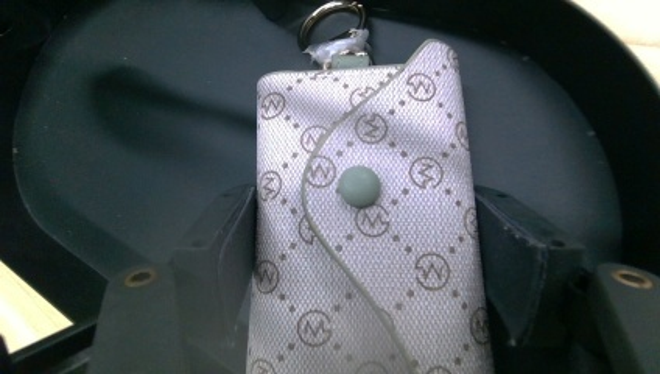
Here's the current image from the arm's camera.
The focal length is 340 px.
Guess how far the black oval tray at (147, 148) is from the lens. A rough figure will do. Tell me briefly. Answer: Looks like 16 centimetres.
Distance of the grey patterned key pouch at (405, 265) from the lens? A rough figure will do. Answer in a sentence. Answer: The grey patterned key pouch at (405, 265) sits about 8 centimetres away.
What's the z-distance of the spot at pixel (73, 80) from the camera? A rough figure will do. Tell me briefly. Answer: Looks like 18 centimetres.
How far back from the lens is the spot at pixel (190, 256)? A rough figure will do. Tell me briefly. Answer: Looks like 7 centimetres.
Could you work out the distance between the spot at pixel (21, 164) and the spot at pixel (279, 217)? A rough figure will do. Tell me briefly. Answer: ~19 centimetres
